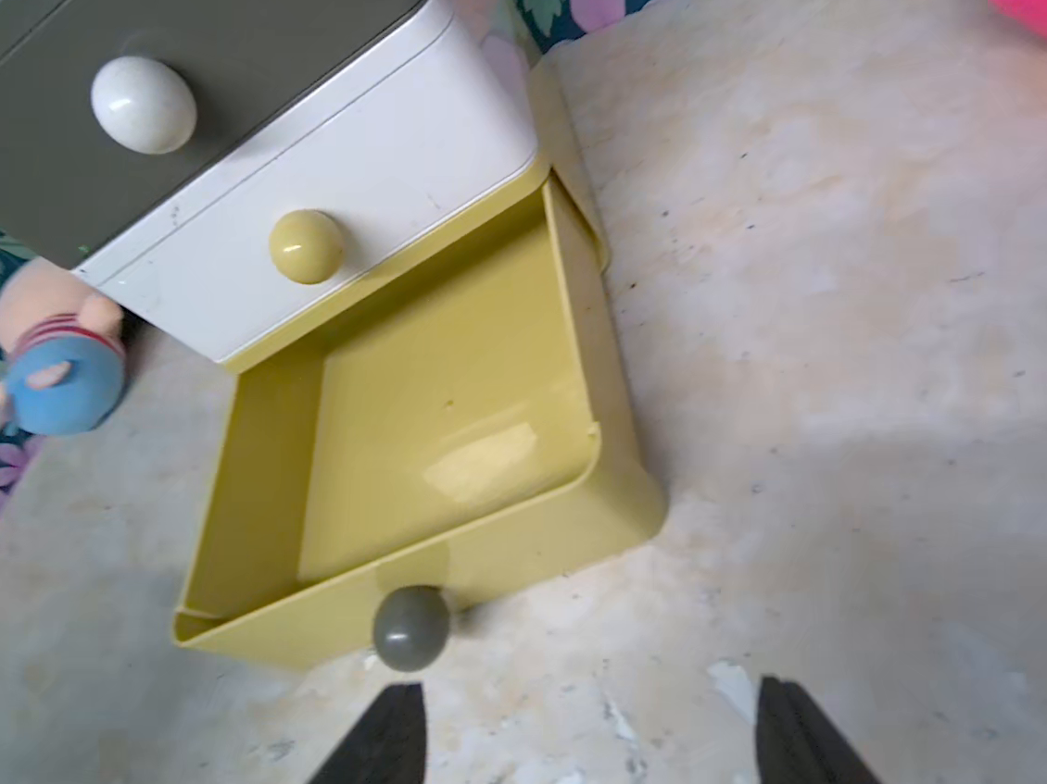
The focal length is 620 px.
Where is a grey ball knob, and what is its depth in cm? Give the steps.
Position in the image: (409, 628)
Opposite edges: (372, 629), (449, 629)
Size in the image = 449 - 372 = 77 px
True size ≈ 2.7 cm
Distance = focal length · true size / size in the image = 620 · 2.7 / 77 = 21.7 cm
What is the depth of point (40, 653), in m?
0.41
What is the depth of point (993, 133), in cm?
25.6
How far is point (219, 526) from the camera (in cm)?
28.3
